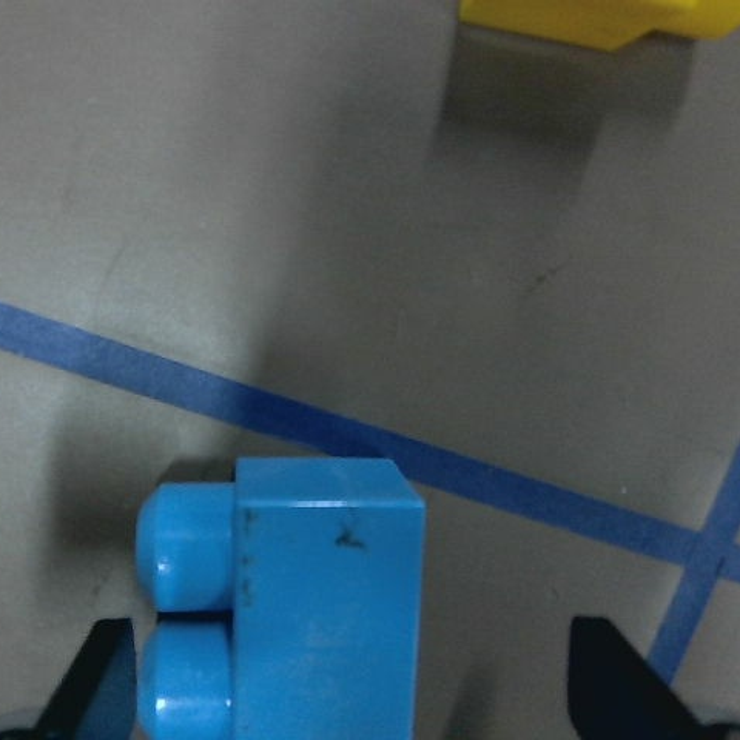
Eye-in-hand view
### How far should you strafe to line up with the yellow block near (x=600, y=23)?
4.9 centimetres to the right or so.

